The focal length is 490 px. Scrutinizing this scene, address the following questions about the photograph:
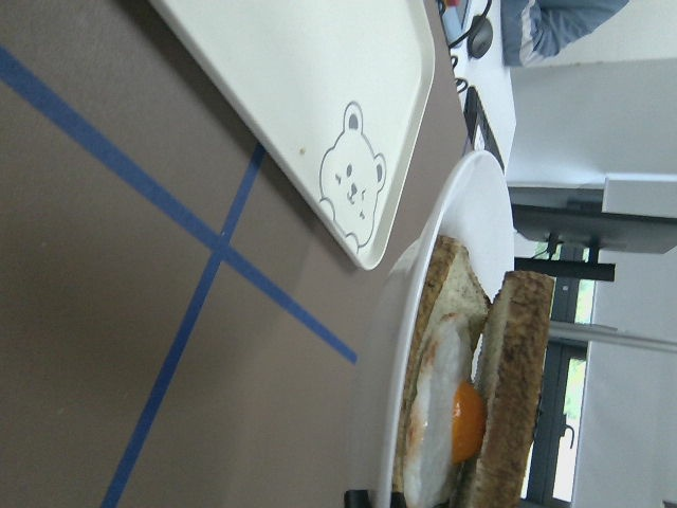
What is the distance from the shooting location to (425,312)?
16.5cm

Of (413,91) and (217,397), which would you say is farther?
(413,91)

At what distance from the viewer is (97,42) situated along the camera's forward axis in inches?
8.17

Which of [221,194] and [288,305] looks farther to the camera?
[288,305]

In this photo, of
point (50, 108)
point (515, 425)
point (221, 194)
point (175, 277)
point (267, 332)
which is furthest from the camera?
point (267, 332)

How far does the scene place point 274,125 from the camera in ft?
1.071

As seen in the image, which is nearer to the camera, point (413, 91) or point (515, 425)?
point (515, 425)

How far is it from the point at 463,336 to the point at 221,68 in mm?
201

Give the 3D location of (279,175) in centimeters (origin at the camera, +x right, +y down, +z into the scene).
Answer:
(-4.1, -5.6, 33.9)

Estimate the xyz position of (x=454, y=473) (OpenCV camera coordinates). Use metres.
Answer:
(0.037, 0.069, 0.157)

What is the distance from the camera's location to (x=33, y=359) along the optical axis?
192 mm

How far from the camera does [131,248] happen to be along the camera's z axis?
23.2 centimetres

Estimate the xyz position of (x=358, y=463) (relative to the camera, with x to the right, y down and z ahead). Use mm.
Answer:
(6, 63, 151)

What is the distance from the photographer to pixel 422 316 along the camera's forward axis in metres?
0.164

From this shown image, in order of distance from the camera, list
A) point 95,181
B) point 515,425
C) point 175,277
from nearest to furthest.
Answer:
point 515,425, point 95,181, point 175,277

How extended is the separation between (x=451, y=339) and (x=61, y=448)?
0.540ft

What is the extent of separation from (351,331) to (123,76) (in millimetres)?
306

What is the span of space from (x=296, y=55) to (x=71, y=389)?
0.255m

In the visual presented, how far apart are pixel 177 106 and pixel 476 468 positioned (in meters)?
0.212

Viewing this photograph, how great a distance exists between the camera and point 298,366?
1.244 ft

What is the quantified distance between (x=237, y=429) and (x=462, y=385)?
19.5cm

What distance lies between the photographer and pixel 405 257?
18.9 centimetres

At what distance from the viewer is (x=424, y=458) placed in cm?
14.9
